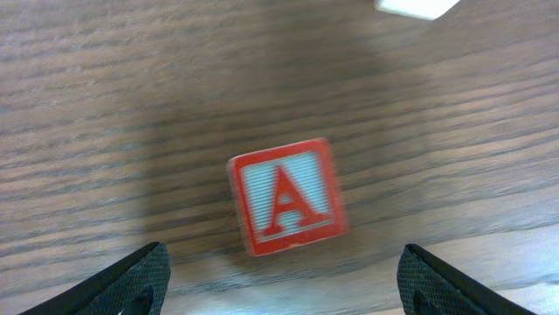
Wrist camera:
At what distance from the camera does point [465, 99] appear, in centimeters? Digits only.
13
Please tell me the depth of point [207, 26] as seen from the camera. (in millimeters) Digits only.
114
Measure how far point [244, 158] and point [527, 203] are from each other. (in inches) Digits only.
5
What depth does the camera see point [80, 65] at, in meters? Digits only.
0.11
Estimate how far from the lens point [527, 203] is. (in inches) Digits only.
5
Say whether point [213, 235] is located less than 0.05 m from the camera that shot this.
nope
